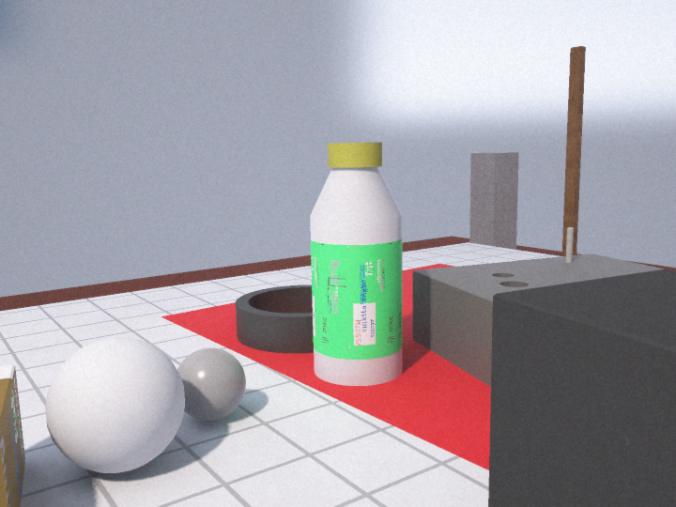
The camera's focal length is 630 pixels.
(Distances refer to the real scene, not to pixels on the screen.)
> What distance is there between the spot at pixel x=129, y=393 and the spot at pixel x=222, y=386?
Roughly 6cm
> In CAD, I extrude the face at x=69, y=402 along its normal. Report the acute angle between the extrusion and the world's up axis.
Roughly 65°
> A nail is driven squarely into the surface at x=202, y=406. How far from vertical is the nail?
Roughly 75°
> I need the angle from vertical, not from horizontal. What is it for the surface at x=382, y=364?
Roughly 0°
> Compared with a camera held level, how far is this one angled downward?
Roughly 10°
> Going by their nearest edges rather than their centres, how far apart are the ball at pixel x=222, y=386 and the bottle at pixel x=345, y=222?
Roughly 5cm
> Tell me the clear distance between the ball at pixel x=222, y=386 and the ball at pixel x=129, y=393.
Roughly 1cm
